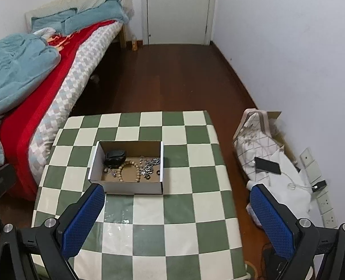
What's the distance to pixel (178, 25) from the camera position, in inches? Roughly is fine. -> 77
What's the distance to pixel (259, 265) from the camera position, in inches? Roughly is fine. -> 25
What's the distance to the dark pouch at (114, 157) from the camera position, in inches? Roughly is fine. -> 18
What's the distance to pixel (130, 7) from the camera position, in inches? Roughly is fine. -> 66
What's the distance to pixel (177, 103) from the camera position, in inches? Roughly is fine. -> 54
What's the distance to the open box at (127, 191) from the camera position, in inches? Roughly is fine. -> 17
